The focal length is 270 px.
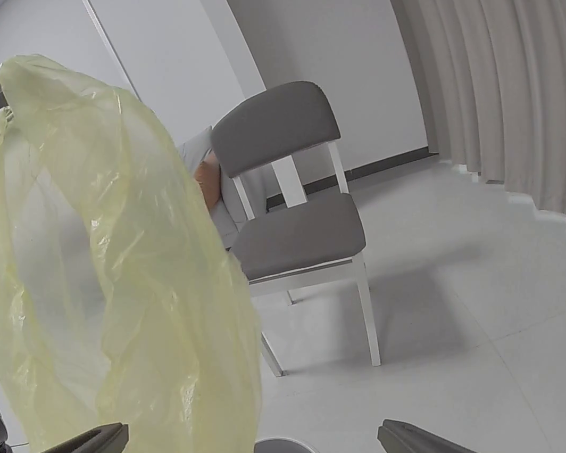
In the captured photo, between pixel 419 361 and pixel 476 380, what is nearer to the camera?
pixel 476 380

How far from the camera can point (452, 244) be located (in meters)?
1.146

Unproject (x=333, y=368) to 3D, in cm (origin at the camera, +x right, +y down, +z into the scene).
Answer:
(17.2, 44.2, 79.4)

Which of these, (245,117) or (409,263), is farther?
(409,263)

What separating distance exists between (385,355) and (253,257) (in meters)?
0.517

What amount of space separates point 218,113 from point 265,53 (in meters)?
0.562

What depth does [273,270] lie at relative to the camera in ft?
2.054

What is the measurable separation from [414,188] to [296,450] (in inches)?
69.32

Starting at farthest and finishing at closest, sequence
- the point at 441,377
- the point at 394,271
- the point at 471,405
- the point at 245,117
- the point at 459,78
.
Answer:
the point at 459,78, the point at 394,271, the point at 245,117, the point at 441,377, the point at 471,405

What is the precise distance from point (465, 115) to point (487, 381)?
5.023ft

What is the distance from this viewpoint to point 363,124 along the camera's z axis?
2139 mm

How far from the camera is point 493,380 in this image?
0.563m

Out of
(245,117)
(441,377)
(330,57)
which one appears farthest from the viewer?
(330,57)

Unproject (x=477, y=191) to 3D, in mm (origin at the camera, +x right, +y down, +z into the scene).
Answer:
(1143, -252, 1482)

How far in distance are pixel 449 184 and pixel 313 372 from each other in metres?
1.506

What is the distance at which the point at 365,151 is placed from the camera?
7.307ft

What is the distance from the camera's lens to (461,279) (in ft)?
3.090

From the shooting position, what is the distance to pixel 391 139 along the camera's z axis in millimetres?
2179

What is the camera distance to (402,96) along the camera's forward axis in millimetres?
2029

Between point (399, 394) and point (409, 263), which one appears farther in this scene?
point (409, 263)

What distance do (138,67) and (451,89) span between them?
219.3 cm

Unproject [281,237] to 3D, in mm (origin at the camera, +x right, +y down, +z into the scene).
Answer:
(-5, 27, 744)

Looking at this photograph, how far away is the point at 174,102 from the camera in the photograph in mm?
2023
